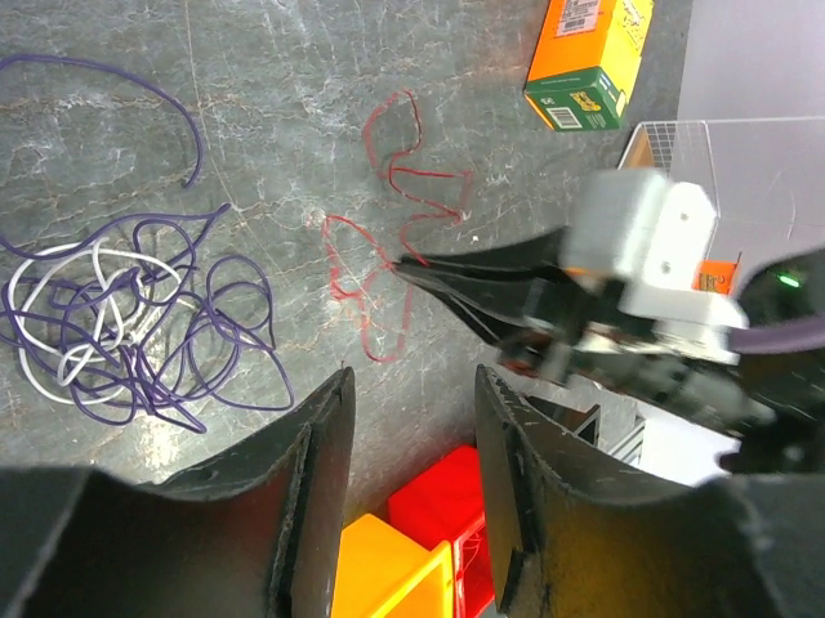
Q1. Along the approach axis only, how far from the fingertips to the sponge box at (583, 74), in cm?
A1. 33.1 cm

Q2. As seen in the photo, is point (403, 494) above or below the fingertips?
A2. below

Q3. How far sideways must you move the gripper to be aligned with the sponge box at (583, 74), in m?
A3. right 0.138 m

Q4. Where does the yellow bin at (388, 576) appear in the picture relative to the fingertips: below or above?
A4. below

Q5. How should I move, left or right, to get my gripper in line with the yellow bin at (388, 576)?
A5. left

